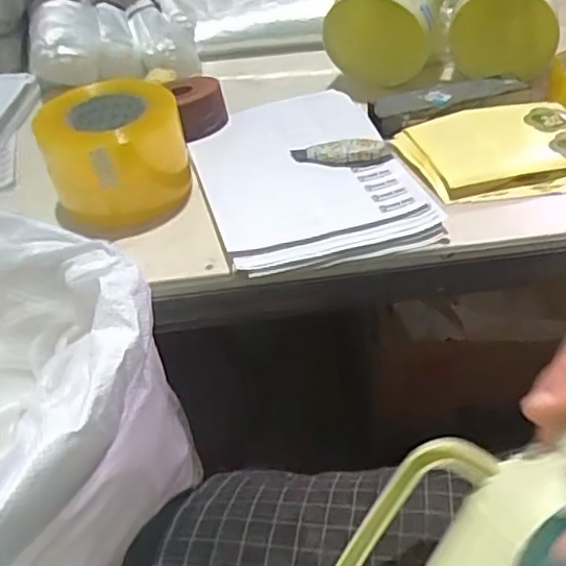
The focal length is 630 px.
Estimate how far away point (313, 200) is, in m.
0.676
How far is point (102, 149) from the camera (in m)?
0.586
